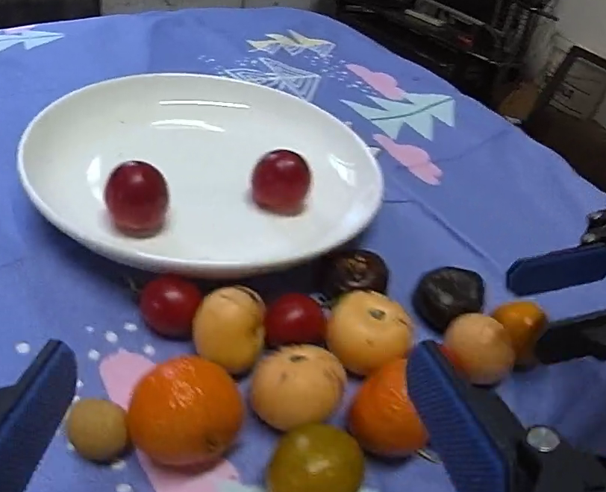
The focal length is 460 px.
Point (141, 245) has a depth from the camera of 25.4 centimeters.
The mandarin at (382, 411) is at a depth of 18.0 centimeters.
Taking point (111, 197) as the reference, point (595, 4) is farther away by 104.5 centimeters.
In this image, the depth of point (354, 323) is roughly 22.2 centimeters.
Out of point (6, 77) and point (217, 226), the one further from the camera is point (6, 77).
